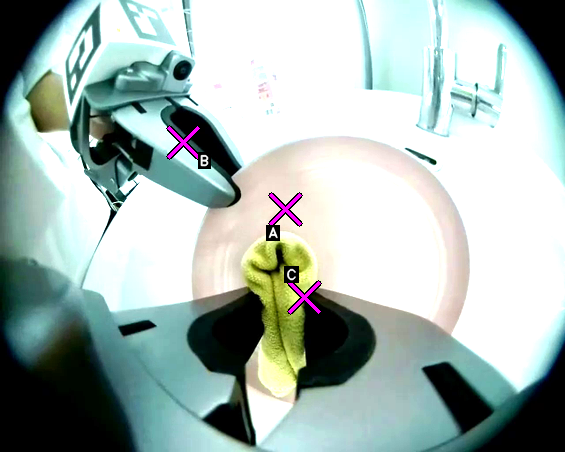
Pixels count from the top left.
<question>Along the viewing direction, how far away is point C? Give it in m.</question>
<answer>~0.075 m.</answer>
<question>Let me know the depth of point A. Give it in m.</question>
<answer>~0.109 m.</answer>
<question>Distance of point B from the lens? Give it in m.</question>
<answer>~0.062 m.</answer>
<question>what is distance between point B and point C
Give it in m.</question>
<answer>~0.119 m.</answer>
